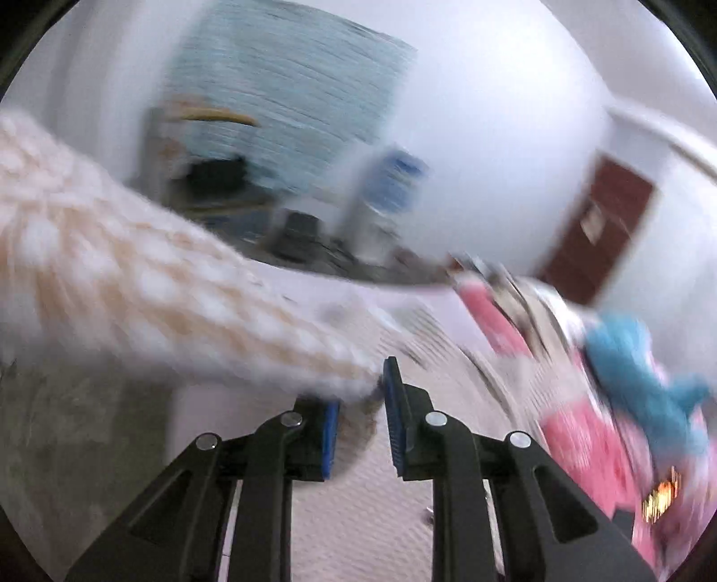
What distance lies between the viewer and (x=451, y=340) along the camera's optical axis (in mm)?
517

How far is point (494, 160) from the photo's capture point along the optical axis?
5.166 feet

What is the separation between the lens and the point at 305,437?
64 mm

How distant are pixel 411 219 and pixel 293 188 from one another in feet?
2.540

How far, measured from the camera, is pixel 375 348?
1.345 feet

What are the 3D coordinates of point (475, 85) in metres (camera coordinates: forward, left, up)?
(1.210, -0.735, 1.353)

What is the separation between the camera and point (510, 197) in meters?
1.806

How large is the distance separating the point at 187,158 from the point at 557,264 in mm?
3178

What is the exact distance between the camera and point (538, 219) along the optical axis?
202.8 cm

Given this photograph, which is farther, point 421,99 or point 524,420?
point 421,99

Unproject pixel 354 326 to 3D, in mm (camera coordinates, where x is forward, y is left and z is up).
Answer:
(408, 6, -36)

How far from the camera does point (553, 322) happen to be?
581 millimetres

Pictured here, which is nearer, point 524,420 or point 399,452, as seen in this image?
point 399,452

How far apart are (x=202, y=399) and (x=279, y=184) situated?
138.3 cm

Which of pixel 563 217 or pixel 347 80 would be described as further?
pixel 563 217

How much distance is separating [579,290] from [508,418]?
2485mm

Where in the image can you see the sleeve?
(135, 269)

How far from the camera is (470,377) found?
1.430 feet
